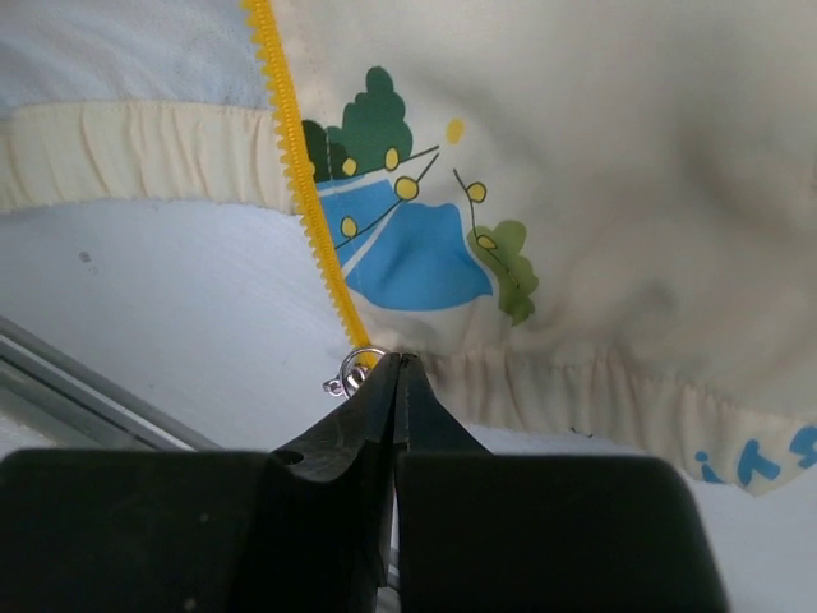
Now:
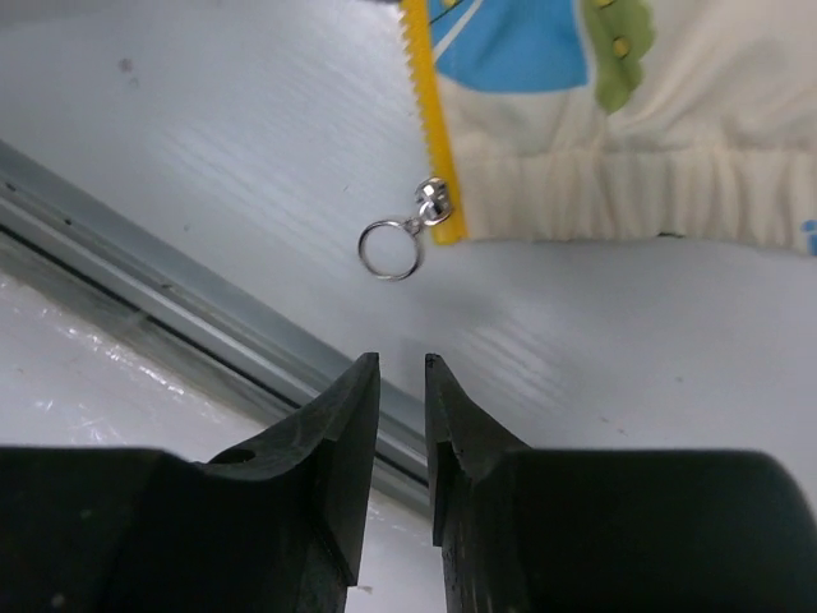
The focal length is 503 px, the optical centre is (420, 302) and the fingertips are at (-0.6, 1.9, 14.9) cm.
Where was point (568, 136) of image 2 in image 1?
[479, 337]
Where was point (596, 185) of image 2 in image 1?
[506, 383]
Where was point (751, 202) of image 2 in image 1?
[647, 423]
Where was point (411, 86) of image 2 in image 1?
[327, 292]
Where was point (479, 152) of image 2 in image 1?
[396, 346]
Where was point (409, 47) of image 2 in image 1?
[320, 263]
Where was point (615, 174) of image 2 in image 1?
[520, 379]
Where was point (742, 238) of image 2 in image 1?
[643, 450]
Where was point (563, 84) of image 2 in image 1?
[466, 299]
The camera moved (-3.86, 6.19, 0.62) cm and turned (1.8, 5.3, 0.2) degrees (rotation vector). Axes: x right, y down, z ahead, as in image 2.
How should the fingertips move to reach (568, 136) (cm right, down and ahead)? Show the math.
In image 1: (479, 337)
Lens distortion: small
Without the rotation = (479, 337) rotated by (-1.8, -5.3, -0.2) degrees = (432, 353)
Parallax in y = 353 - 136 = 217 px
Pixels from centre = 353 - 302 = 51 px
Depth = (focal length * move down - pixels from centre * move ahead) / parallax = (503 * 6.19 - 51 * 0.62) / 217 = (3113.57 - 31.62) / 217 = 3081.95 / 217 = 14.2 cm
Right of the camera = (x - centre x) * depth / focal length = (568 - 420) * 14.2 / 503 = 4.2 cm
Down from the camera = (y - centre y) * depth / focal length = (136 - 302) * 14.2 / 503 = -4.7 cm
From the fingertips = (right, down, depth) - fingertips = (4.2, -4.7, 14.2) - (-0.6, 1.9, 14.9) = (4.8, -6.6, -0.7) cm
Is that point where the fingertips would close? no
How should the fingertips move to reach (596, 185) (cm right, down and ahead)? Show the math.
In image 1: (506, 383)
Lens distortion: small
Without the rotation = (506, 383) rotated by (-1.8, -5.3, -0.2) degrees = (459, 398)
Parallax in y = 398 - 185 = 213 px
Pixels from centre = 398 - 302 = 96 px
Depth = (focal length * move down - pixels from centre * move ahead) / parallax = (503 * 6.19 - 96 * 0.62) / 213 = (3113.57 - 59.52) / 213 = 3054.05 / 213 = 14.3 cm
Right of the camera = (x - centre x) * depth / focal length = (596 - 420) * 14.3 / 503 = 5.0 cm
Down from the camera = (y - centre y) * depth / focal length = (185 - 302) * 14.3 / 503 = -3.3 cm
From the fingertips = (right, down, depth) - fingertips = (5.0, -3.3, 14.3) - (-0.6, 1.9, 14.9) = (5.6, -5.2, -0.6) cm
Is that point where the fingertips would close? no
